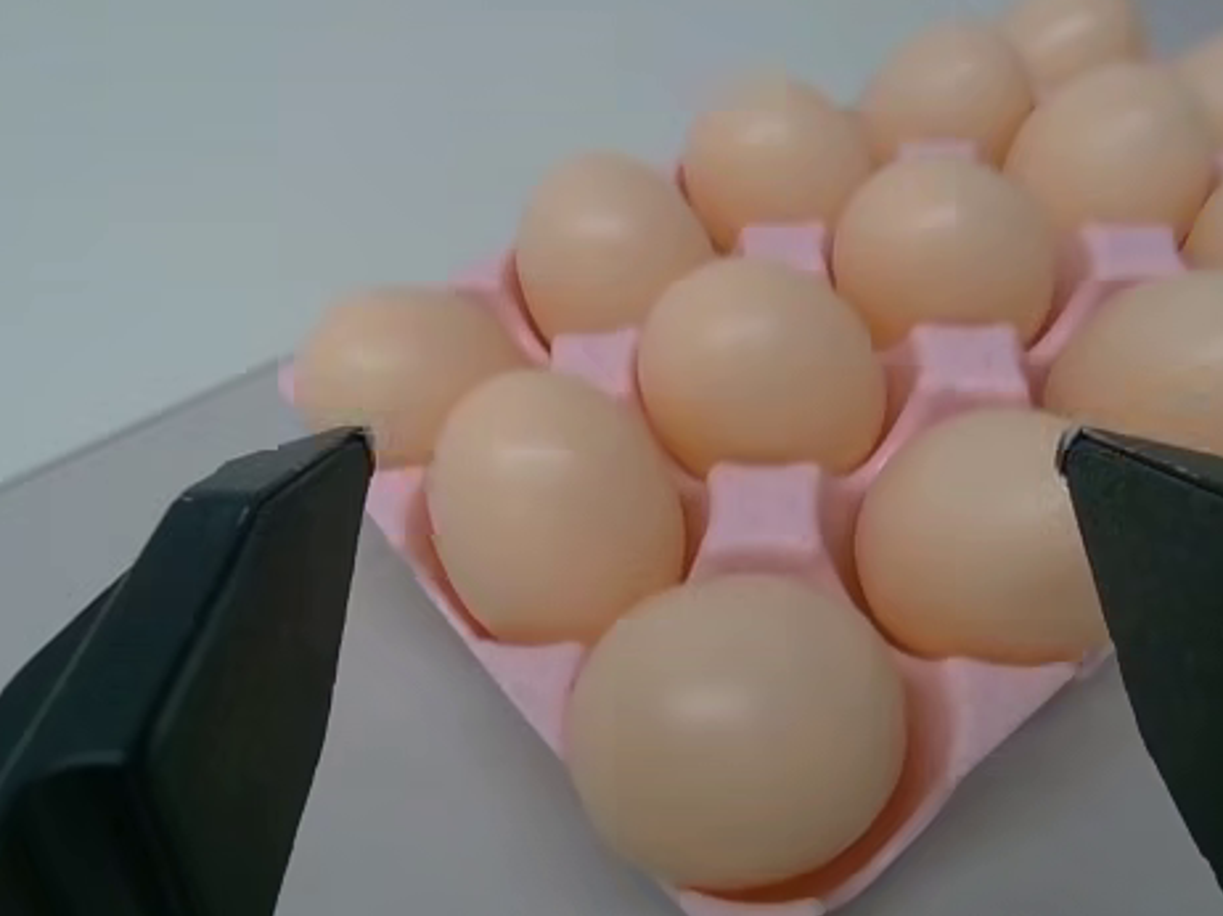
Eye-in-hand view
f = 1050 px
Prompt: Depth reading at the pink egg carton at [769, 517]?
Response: 155 millimeters.

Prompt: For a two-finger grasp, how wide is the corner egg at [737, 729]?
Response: 42 millimeters.

